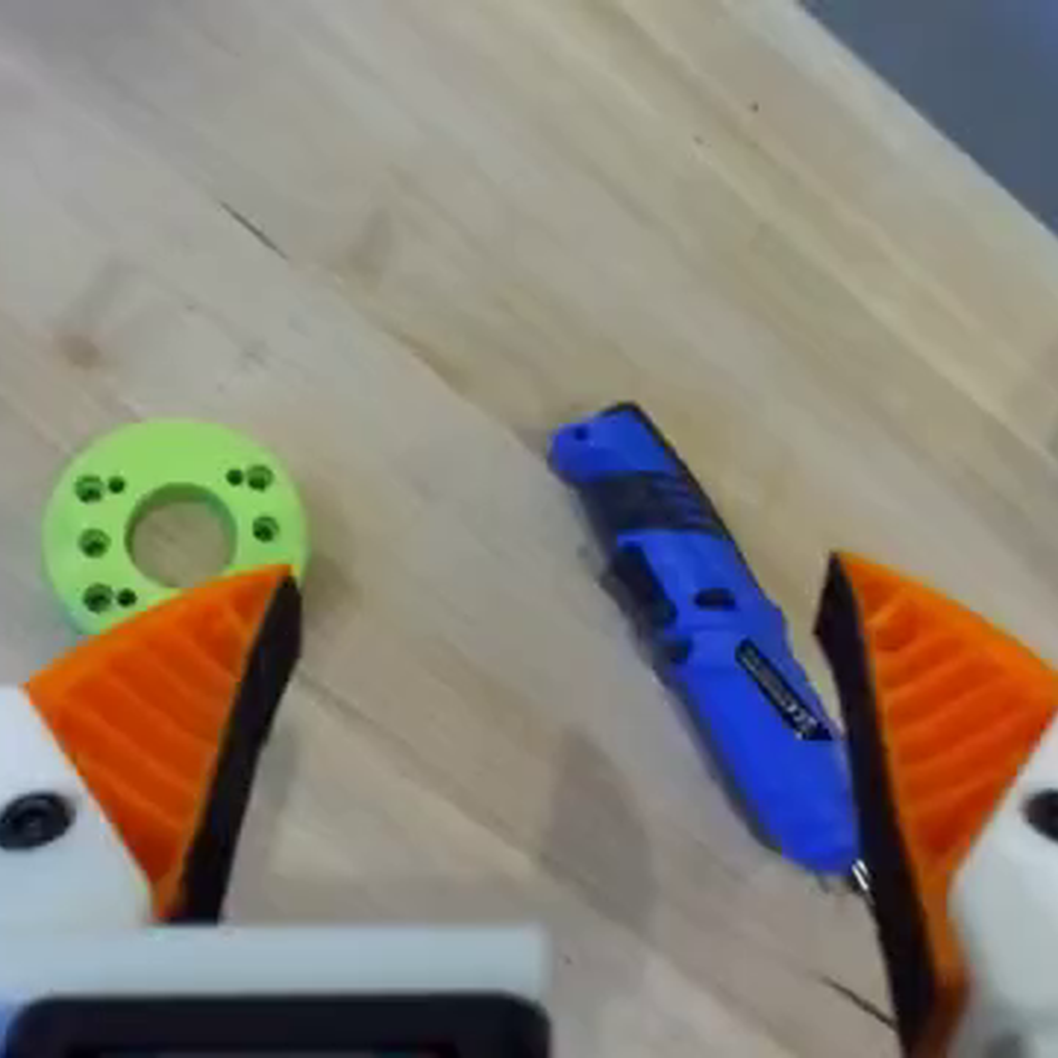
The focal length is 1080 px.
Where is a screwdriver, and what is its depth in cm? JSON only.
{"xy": [715, 639], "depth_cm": 41.9}
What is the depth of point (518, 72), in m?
0.505
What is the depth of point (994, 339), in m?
0.566
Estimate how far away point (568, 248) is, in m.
0.489
